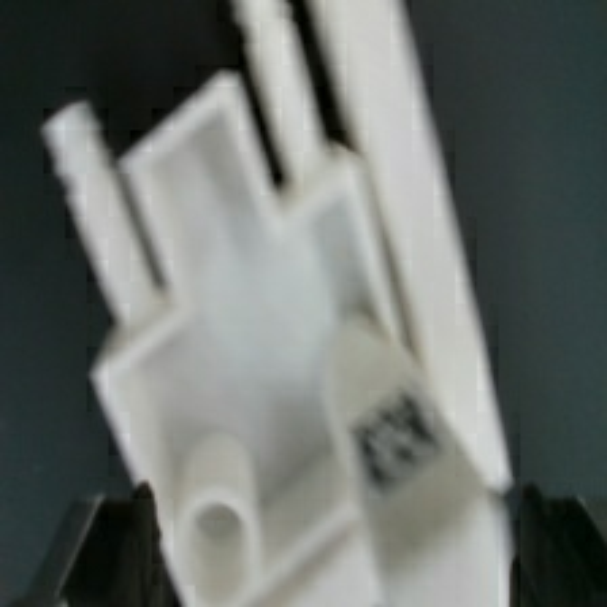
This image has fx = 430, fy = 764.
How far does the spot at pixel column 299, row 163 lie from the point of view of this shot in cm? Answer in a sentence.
The z-distance from the camera to the spot at pixel column 299, row 163 is 16.3 cm.
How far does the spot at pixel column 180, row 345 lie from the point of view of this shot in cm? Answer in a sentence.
The z-distance from the camera to the spot at pixel column 180, row 345 is 17.2 cm.
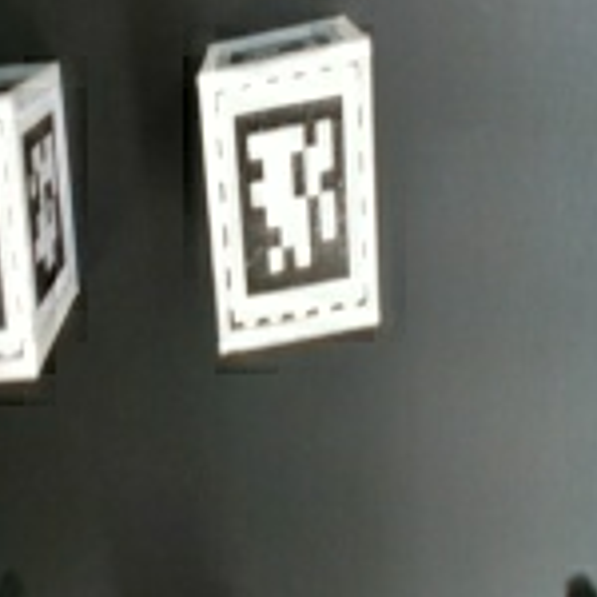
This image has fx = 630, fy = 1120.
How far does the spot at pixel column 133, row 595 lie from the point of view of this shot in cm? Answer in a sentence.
The z-distance from the camera to the spot at pixel column 133, row 595 is 16.3 cm.
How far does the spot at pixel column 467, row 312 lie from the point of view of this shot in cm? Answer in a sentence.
The z-distance from the camera to the spot at pixel column 467, row 312 is 15.8 cm.
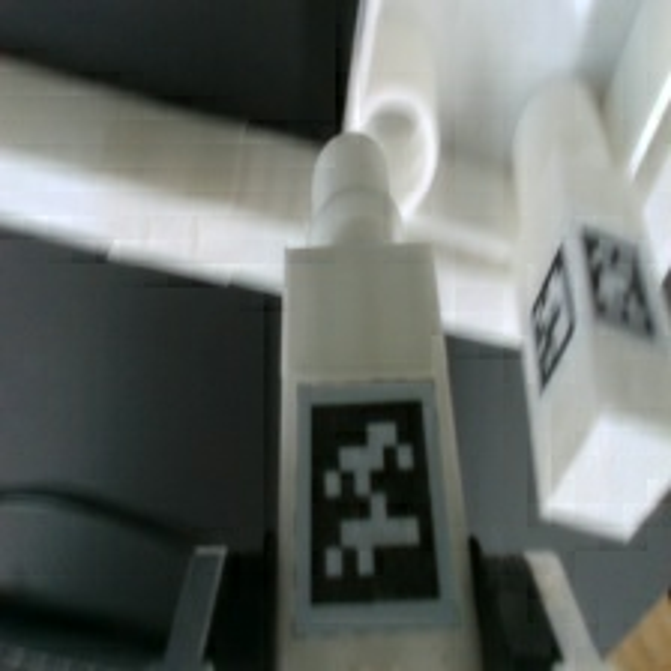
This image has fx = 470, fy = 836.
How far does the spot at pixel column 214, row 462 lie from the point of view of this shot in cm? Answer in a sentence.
The z-distance from the camera to the spot at pixel column 214, row 462 is 31.2 cm.
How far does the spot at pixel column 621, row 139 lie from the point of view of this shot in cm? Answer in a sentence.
The z-distance from the camera to the spot at pixel column 621, row 139 is 17.8 cm.
